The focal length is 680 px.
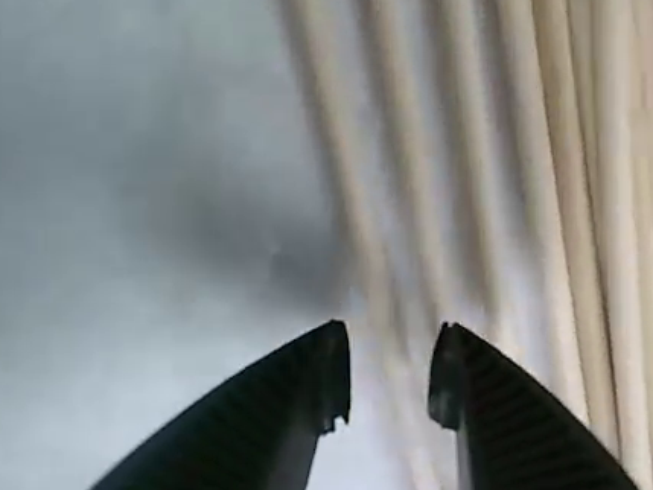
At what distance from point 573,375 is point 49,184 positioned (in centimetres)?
10.9

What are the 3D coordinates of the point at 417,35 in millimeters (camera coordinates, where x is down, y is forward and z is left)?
(-37, 121, -16)

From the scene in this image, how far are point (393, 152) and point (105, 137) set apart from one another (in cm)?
5.1

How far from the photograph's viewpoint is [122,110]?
0.403 ft

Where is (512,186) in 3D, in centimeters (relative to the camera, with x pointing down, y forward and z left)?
(-1.1, 13.1, -3.6)

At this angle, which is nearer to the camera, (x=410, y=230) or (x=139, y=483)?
(x=139, y=483)

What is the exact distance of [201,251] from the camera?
0.131 meters

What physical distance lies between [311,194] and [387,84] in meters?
0.025

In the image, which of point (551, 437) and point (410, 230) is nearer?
point (551, 437)

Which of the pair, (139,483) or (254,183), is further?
(254,183)

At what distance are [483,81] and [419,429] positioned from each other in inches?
2.89

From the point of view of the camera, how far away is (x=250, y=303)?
0.135m

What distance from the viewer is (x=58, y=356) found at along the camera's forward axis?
136mm

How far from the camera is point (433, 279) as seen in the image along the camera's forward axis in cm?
13.6

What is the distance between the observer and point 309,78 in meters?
0.123

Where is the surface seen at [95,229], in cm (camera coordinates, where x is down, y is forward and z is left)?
(-0.3, 12.9, 4.2)

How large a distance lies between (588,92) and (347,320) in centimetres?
6.4

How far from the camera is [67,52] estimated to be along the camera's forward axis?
0.120 m

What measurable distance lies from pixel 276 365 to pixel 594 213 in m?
0.068

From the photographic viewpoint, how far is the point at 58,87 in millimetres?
121

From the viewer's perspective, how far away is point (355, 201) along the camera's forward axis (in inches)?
5.13
